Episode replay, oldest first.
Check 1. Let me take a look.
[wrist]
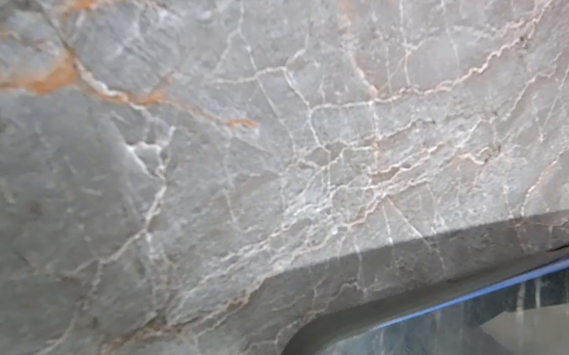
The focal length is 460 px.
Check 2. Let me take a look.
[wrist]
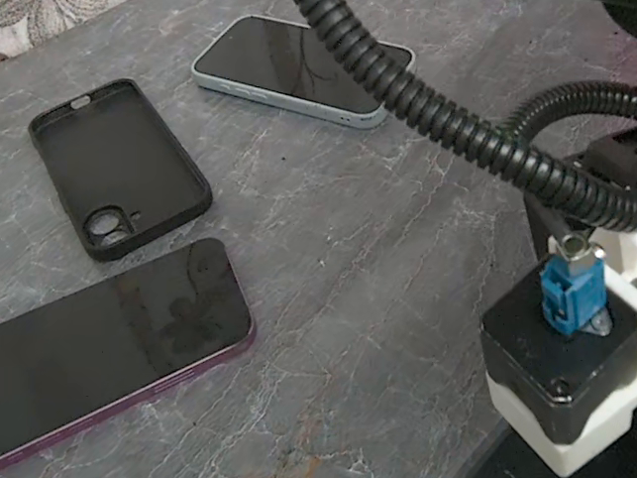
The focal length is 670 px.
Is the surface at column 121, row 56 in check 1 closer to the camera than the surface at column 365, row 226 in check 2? yes
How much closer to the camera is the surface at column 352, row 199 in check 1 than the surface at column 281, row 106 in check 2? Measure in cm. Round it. 33 centimeters
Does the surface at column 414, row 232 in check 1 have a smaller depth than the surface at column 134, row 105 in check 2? yes
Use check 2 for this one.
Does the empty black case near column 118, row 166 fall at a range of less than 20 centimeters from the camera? no
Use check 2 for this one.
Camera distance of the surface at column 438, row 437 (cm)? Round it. approx. 29 centimeters
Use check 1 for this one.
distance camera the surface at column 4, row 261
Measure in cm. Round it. approx. 9 centimeters
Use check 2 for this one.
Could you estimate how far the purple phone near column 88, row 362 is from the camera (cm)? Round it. approx. 34 centimeters
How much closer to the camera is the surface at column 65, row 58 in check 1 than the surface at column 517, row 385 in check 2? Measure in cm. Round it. 7 centimeters
